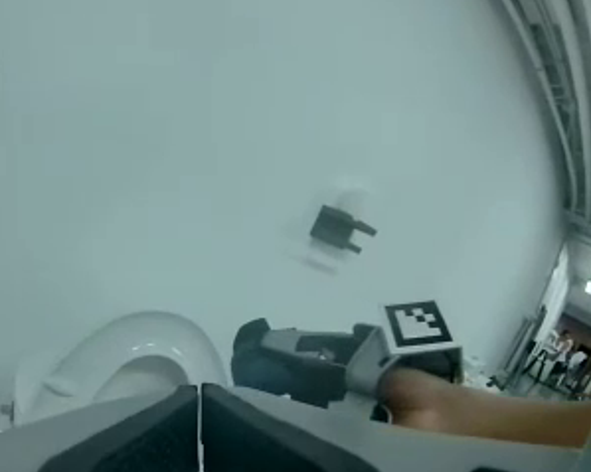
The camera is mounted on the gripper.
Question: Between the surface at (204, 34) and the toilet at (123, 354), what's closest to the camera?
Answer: toilet at (123, 354)

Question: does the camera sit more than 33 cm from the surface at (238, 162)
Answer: yes

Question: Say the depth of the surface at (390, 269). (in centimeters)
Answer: 123.2

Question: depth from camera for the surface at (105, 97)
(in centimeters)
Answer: 49.5

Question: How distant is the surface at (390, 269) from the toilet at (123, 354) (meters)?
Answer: 1.066

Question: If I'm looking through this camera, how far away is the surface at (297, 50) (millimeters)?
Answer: 737

